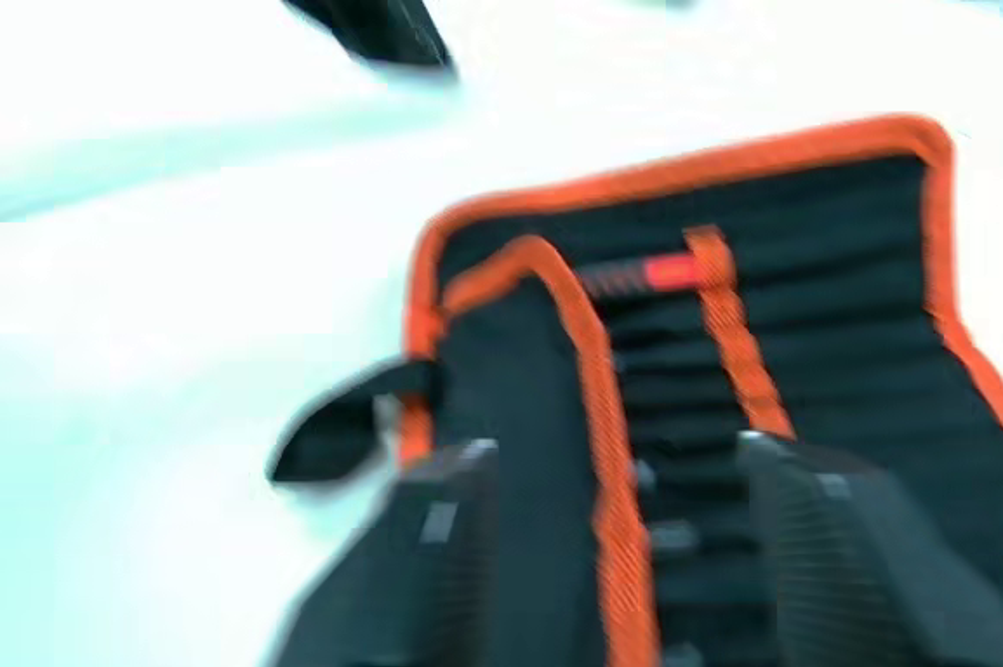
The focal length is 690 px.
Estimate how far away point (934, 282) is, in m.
0.197
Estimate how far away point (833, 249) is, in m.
0.204
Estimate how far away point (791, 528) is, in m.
0.080
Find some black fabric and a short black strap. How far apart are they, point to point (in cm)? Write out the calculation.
Black fabric: at (510, 360), depth ≈ 19.3 cm
Short black strap: at (336, 435), depth ≈ 18.5 cm
Offset across the image ≈ 5.1 cm
Depth offset = 19.3 − 18.5 = 0.8 cm
Total distance = √(offset across the image² + depth offset²) = √(5.1² + 0.8²) = 5.2 cm
